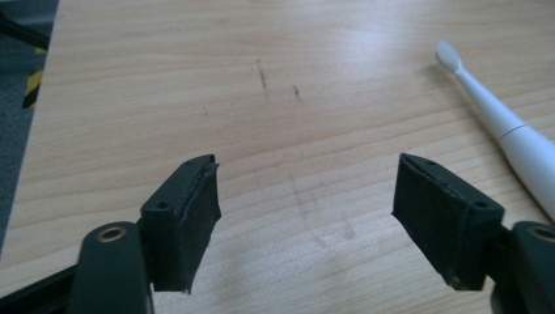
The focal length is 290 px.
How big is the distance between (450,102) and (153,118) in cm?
20.4

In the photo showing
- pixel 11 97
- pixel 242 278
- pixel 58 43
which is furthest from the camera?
pixel 11 97

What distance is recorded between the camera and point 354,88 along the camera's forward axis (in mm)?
204

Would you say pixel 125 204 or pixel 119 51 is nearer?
pixel 125 204

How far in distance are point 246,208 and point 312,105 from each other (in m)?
0.085

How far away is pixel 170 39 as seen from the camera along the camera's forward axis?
0.743ft

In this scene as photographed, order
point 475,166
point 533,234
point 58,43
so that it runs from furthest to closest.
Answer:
point 58,43 > point 475,166 > point 533,234

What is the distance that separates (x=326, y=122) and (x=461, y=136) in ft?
0.289

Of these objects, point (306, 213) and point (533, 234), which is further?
point (306, 213)

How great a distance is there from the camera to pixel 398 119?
189 mm

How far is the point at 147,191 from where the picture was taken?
0.513ft

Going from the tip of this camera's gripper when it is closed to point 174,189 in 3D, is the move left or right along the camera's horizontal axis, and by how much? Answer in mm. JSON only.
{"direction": "left", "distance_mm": 37}

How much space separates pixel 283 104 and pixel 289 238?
0.092 metres

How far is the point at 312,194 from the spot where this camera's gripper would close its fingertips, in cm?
4.8

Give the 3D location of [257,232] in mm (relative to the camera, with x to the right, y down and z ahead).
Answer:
(-11, 39, 146)

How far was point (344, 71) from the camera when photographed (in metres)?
0.213

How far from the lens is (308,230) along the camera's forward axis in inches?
5.82

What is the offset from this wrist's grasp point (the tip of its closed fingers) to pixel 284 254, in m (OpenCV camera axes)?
(-0.006, 0.041, 0.027)

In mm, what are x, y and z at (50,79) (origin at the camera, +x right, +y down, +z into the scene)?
(-162, -56, 200)

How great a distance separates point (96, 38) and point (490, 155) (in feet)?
0.977

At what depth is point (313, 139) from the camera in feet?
0.588

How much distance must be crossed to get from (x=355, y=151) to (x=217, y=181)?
0.278 ft

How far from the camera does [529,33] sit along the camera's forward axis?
24.6 centimetres

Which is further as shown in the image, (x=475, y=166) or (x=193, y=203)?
(x=475, y=166)

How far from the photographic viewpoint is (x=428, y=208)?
83 millimetres

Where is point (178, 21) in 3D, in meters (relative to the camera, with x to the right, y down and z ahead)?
(-0.084, -0.115, 0.240)

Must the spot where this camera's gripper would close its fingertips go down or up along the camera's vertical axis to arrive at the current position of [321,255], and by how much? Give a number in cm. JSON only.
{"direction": "down", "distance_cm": 4.2}
